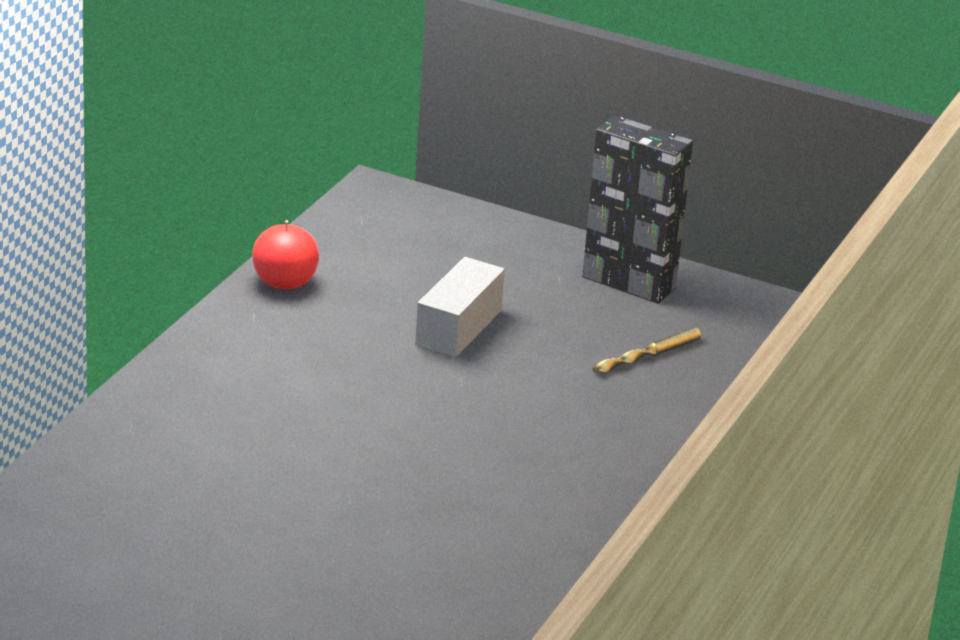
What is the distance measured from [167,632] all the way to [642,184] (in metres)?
0.715

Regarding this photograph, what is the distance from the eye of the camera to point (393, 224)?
2.830 m

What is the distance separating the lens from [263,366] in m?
2.583

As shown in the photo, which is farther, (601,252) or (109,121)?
(109,121)

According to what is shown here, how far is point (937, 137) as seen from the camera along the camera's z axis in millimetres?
2305

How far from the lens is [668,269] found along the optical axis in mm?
2720

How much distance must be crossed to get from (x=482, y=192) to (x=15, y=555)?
3.072ft

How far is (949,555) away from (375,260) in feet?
4.957

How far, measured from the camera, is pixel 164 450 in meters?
2.454

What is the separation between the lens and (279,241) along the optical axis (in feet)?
8.769

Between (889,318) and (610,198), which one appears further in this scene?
(610,198)

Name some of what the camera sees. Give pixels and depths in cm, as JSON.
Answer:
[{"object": "block", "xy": [459, 306], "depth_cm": 260.7}]

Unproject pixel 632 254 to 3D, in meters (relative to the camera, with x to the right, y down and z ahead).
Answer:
(0.150, -0.064, 2.717)

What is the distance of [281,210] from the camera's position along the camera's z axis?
473.6 centimetres

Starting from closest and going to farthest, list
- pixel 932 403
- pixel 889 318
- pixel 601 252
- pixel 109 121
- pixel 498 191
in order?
pixel 889 318, pixel 932 403, pixel 601 252, pixel 498 191, pixel 109 121

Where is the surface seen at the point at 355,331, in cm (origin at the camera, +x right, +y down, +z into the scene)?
(-11.9, 1.1, 264.7)

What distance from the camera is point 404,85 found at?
16.979 feet

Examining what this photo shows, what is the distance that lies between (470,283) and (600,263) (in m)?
0.163
